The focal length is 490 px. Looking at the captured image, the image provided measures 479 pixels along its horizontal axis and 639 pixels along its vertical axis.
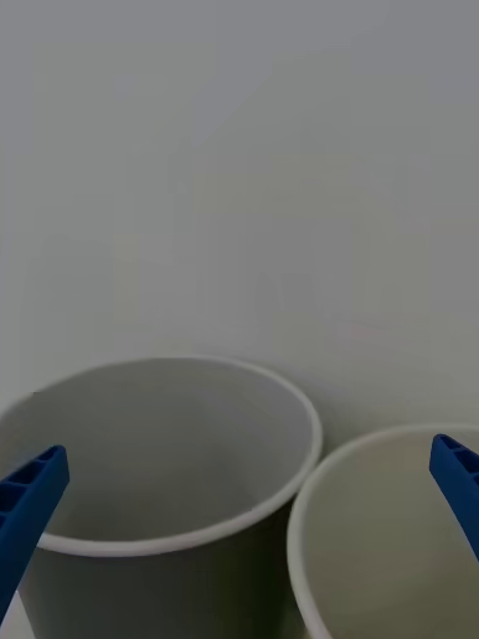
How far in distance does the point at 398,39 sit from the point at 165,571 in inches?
12.59

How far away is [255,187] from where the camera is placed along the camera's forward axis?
37.1 cm

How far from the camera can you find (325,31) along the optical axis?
0.32m

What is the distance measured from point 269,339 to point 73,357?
0.26 metres

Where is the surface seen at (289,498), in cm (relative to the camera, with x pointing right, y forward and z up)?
(2.6, 24.8, -9.1)

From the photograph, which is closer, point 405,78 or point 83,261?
point 405,78

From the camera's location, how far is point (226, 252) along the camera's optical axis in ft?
1.30

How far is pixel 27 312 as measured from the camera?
0.57 meters

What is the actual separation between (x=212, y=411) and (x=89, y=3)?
0.36 meters

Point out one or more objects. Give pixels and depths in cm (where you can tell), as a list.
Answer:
- gray bin (139, 622): 23.0 cm
- light green bin (417, 575)

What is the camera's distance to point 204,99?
38.2 cm

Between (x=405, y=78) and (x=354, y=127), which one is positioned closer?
(x=405, y=78)

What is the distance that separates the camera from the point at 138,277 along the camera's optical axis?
45.8 centimetres

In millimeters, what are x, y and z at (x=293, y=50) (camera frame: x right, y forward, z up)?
(37, 333, 186)

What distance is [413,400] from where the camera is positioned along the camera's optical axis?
346 millimetres

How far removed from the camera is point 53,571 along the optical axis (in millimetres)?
222

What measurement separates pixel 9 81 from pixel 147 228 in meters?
0.23

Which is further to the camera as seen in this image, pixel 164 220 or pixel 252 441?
pixel 164 220
